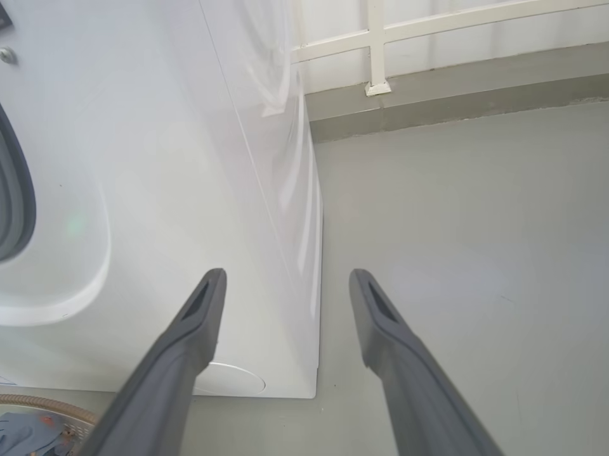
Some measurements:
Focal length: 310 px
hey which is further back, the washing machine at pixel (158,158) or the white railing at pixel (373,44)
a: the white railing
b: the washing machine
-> a
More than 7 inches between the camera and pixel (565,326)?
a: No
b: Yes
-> b
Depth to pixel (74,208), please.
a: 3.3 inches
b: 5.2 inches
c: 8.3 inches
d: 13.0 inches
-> c
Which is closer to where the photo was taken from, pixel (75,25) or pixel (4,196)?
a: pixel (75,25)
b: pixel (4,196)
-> a
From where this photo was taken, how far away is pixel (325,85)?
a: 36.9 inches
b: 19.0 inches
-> a
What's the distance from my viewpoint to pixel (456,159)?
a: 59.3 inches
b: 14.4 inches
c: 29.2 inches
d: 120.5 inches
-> c
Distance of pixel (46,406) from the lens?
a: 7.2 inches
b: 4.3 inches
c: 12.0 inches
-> c
